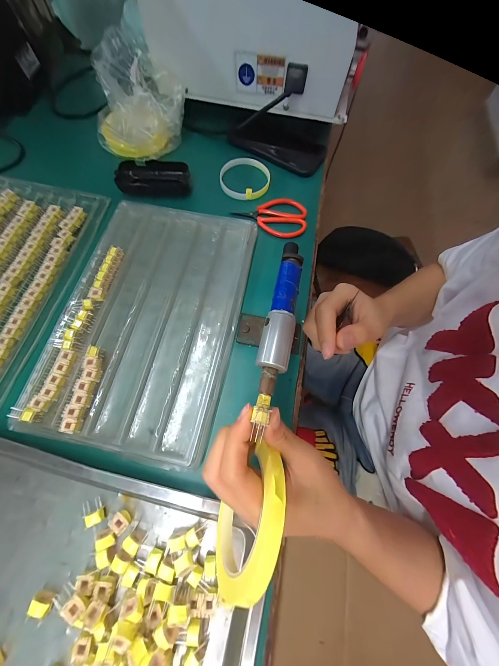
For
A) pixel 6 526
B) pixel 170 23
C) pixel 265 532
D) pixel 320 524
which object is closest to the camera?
pixel 265 532

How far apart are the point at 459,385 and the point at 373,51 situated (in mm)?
541

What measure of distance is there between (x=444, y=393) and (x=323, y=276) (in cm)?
44.2

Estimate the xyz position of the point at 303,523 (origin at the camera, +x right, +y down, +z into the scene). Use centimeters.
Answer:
(3.8, 13.7, 17.8)

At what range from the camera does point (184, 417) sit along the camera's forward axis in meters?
0.274

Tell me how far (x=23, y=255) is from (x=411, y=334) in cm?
58.7

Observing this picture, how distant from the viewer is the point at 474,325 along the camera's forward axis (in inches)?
10.80

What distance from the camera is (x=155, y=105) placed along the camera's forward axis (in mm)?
372

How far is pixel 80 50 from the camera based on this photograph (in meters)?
0.515

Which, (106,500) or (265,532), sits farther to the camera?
(106,500)

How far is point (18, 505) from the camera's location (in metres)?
0.247

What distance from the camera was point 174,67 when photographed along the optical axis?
17.94 inches

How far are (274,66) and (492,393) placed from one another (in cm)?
50.7

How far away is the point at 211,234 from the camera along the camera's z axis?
14.28 inches

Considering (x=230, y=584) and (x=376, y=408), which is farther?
(x=376, y=408)

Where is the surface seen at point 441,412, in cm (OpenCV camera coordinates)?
(22.1, 9.2, 29.2)

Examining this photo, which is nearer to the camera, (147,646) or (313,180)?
(147,646)

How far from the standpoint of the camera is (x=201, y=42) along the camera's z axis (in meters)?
0.354

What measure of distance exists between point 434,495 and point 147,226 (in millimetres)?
477

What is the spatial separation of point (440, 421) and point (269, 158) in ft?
1.496

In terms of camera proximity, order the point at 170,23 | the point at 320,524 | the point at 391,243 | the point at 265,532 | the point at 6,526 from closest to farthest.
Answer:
the point at 265,532
the point at 320,524
the point at 6,526
the point at 170,23
the point at 391,243

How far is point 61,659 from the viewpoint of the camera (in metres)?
0.210

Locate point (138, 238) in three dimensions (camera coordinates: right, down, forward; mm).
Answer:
(-161, -136, 353)
